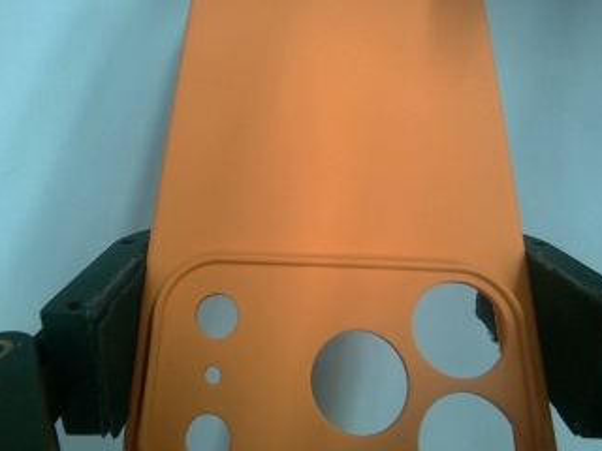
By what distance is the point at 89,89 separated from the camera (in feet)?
0.576

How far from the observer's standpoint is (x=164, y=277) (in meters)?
0.071

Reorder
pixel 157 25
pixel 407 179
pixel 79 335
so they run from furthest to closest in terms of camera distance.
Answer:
1. pixel 157 25
2. pixel 407 179
3. pixel 79 335

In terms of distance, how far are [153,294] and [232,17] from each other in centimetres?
6.2

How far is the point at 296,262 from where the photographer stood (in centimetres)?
7.2

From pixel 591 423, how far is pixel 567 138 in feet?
0.527

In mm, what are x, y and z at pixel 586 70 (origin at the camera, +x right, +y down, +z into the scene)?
(139, -76, 201)

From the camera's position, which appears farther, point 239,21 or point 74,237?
point 74,237

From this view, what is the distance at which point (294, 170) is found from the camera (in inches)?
3.06

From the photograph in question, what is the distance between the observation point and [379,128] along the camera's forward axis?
0.267 feet

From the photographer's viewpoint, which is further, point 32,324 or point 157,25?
point 157,25

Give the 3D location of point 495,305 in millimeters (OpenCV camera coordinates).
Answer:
(34, 14, 73)

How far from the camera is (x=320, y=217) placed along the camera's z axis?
75 millimetres

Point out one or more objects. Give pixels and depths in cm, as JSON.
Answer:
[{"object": "case", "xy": [333, 170], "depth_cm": 7.8}]

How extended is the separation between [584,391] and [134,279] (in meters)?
0.074

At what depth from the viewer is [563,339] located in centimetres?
6.8

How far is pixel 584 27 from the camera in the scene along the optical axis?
211 mm

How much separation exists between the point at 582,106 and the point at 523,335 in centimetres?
17.1
